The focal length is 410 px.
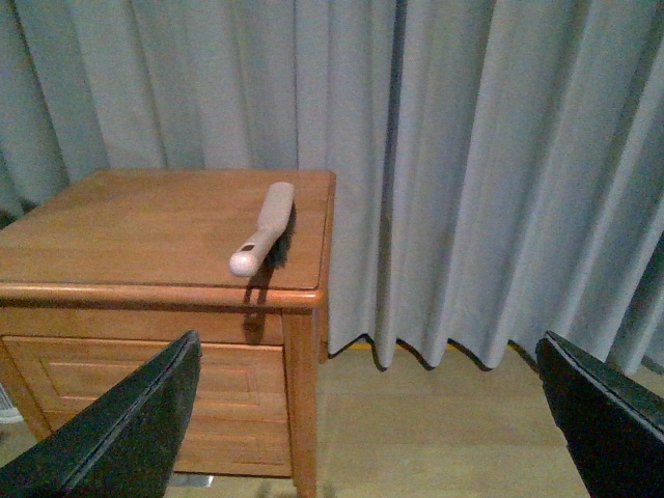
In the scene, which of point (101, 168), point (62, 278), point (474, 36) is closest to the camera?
point (62, 278)

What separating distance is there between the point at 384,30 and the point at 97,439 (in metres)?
0.76

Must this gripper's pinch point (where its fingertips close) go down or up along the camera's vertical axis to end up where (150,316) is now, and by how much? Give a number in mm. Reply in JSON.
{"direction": "down", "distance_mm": 57}

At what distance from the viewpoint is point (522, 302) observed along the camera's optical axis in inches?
39.22

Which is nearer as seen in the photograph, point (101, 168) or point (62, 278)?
point (62, 278)

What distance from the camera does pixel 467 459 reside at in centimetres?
82.1

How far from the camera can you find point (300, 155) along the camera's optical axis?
2.670 ft

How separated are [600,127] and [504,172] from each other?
0.18 m

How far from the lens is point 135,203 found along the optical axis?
683mm

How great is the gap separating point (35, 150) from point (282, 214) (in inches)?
23.22

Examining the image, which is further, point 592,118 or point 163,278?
point 592,118

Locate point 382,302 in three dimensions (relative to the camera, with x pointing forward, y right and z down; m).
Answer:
(0.979, 0.120, 0.116)

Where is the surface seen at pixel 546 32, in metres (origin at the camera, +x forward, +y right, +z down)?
(0.674, 0.354, -0.364)

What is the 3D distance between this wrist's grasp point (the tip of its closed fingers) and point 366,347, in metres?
1.03

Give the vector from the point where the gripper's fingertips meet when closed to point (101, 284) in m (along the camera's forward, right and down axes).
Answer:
(0.389, -0.283, 0.015)

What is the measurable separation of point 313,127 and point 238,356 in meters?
0.46

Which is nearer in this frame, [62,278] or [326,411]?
[62,278]

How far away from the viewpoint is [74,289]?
48.5 centimetres

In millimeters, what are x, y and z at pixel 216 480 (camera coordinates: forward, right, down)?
(729, -205, 405)

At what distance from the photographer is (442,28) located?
679 millimetres

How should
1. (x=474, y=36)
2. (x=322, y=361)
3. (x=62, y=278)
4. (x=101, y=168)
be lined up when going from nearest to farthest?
1. (x=62, y=278)
2. (x=474, y=36)
3. (x=101, y=168)
4. (x=322, y=361)

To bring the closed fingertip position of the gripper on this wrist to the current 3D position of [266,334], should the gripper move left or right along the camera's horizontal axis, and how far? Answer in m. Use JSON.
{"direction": "left", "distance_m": 0.090}

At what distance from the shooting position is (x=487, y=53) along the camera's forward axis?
0.66 metres

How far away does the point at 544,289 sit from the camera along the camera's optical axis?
96.9cm

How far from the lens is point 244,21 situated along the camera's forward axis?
0.70m

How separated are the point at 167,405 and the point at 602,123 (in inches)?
34.79
